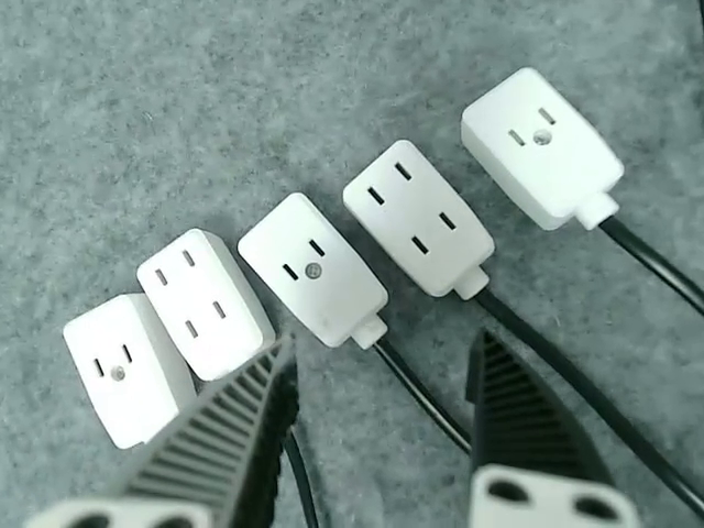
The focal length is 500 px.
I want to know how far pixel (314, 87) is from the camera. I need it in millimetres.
About 197 millimetres from the camera.

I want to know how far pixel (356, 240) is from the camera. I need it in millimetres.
About 185 millimetres from the camera.

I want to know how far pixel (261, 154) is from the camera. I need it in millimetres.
About 196 millimetres from the camera.

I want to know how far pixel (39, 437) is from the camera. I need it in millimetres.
About 192 millimetres from the camera.

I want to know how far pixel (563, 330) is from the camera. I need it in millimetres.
About 170 millimetres from the camera.

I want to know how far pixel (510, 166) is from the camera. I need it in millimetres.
About 161 millimetres from the camera.

